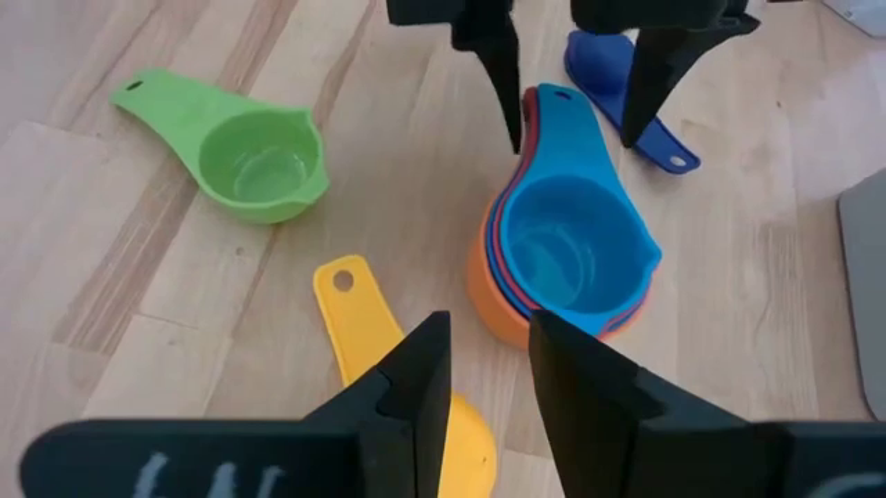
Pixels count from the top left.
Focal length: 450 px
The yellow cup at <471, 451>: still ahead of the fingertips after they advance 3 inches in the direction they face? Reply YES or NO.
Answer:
NO
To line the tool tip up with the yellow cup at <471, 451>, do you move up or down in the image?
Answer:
down
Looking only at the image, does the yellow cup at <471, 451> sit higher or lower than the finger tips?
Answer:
lower
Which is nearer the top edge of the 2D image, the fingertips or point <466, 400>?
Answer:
the fingertips
